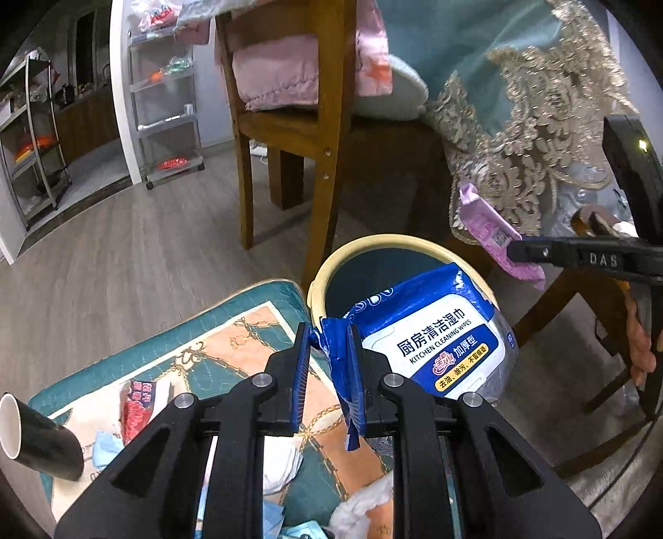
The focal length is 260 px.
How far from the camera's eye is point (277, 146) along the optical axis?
416 mm

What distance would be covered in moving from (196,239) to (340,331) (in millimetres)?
798

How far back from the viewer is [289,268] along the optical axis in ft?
2.327

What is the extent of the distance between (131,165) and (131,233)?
59.3 cm

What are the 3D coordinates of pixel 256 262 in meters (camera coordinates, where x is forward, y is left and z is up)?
(0.719, 0.208, 0.026)

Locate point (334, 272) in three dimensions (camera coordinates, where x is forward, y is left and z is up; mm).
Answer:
(343, -8, -2)

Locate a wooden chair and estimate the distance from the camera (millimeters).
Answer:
[323,137], 333 millimeters

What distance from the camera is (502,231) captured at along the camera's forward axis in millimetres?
174

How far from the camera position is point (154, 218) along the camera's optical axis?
2.821ft

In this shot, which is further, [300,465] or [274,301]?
[274,301]

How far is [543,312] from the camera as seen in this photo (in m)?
0.311

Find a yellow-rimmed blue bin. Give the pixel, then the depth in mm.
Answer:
(327, 270), 335 mm

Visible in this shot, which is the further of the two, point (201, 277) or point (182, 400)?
point (201, 277)

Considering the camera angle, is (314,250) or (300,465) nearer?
(300,465)

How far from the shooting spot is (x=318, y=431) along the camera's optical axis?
0.721ft

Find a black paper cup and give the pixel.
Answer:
(37, 440)

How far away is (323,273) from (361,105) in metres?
0.257

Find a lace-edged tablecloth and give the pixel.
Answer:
(518, 166)

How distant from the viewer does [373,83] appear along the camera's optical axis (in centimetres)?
25.0

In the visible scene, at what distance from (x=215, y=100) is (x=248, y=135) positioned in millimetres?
1066

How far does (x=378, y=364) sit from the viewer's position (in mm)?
87

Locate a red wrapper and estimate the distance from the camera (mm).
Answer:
[137, 409], 191 mm

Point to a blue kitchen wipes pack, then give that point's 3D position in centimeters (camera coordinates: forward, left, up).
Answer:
(431, 340), at (13.7, -6.0, -4.1)
